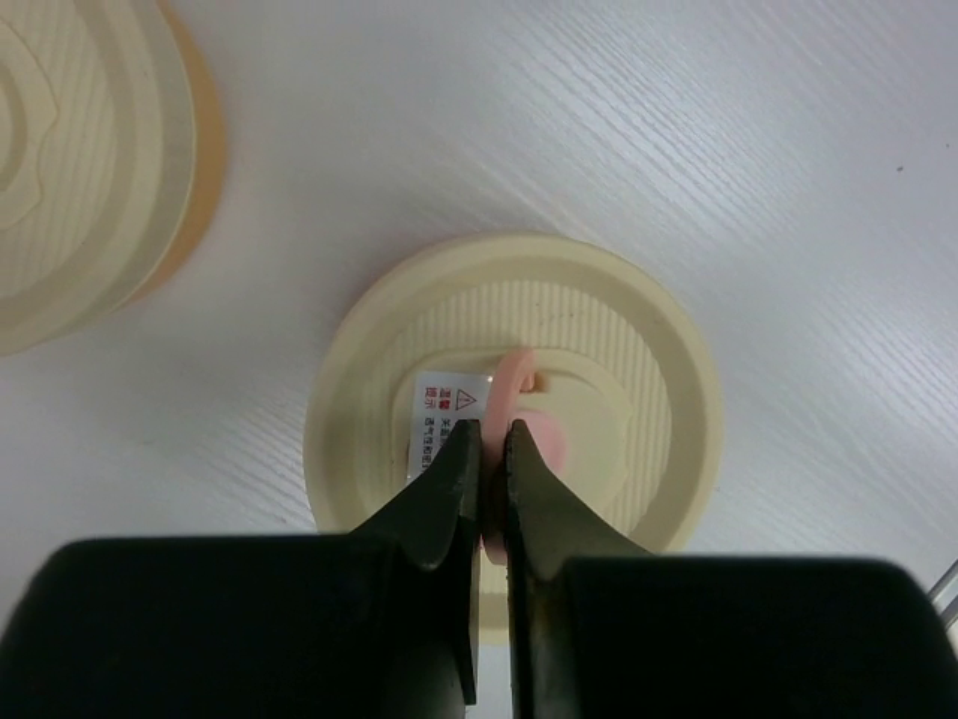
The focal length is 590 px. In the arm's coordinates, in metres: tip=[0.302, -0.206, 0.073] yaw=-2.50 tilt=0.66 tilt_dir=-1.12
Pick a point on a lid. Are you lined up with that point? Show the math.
Lid: at (620, 352)
Where the gripper would land if lowered vertically: (465, 372)
Offset right in the image ≈ 0.038 m
Offset up in the image ≈ 0.018 m
Image right, in the arm's axes = (cos(yaw), sin(yaw)) = (cos(-2.50), sin(-2.50)) = (-0.801, -0.598)
Image up, in the arm's axes = (-sin(yaw), cos(yaw)) = (0.598, -0.801)
Move = offset right × image right + offset up × image up = 0.038 × (-0.801, -0.598) + 0.018 × (0.598, -0.801) = (-0.020, -0.037) m
New position = tip + move = (0.302, -0.206) + (-0.020, -0.037) = (0.282, -0.243) m
Distance to move = √((-0.020)² + (-0.037)²) = 0.042 m
Lined up (within 0.02 m)? 0.042 ≥ 0.02, so no
